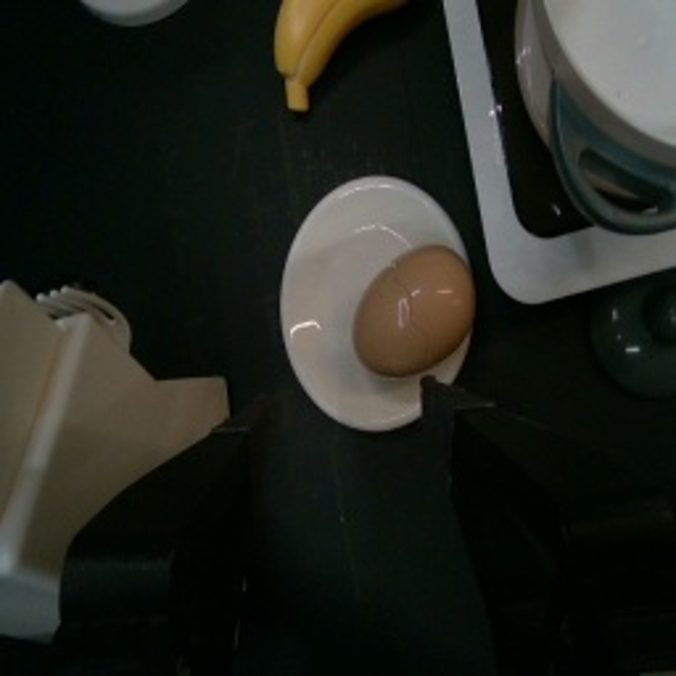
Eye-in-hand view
<question>Can you tell how far the black counter near (318, 555) is from the camera? Answer in mm. Just the number.</question>
<answer>211</answer>
<question>How far from the camera would you say the spot at (569, 341) is? Answer in mm. Just the number.</question>
<answer>190</answer>
